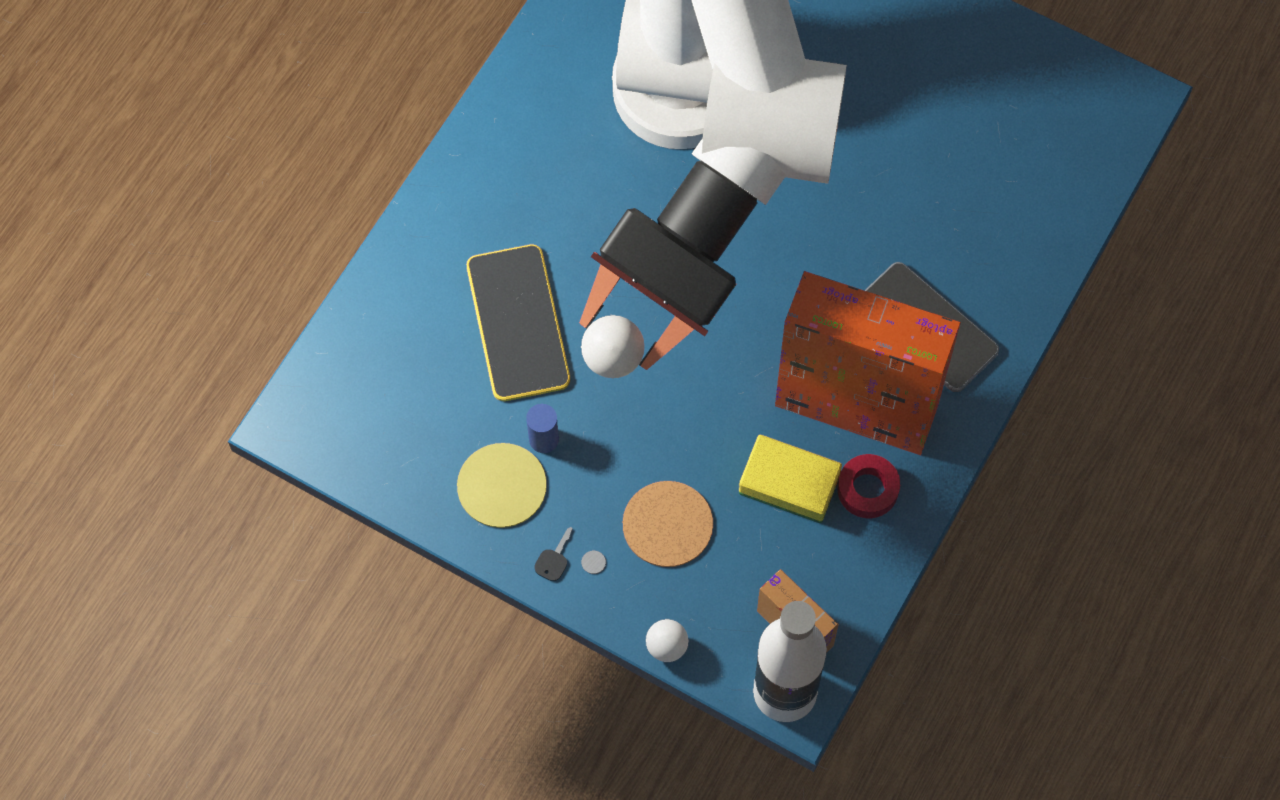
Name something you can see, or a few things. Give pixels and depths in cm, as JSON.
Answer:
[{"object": "ball", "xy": [613, 346], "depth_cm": 226.9}, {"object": "coin", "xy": [593, 562], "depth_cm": 244.5}]

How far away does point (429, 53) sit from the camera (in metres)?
3.351

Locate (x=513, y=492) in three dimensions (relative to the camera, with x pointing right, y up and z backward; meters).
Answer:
(-0.123, -0.090, -2.470)

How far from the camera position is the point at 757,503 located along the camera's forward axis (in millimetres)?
2469

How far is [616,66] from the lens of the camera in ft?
8.263

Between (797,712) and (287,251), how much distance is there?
1.167 metres

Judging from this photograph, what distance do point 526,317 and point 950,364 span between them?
42.3 centimetres

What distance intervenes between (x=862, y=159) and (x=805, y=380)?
30.4 cm

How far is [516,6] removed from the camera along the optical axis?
337.8 centimetres

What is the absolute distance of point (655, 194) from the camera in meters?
2.596

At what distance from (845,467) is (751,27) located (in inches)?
18.77

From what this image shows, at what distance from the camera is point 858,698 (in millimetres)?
3016

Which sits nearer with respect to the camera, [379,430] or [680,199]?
[680,199]

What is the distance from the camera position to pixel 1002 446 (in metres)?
3.137

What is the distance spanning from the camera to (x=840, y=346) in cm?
232.2

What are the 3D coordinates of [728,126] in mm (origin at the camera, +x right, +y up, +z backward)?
(78, 240, -2234)

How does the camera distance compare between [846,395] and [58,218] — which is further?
[58,218]

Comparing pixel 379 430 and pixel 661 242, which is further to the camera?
pixel 379 430
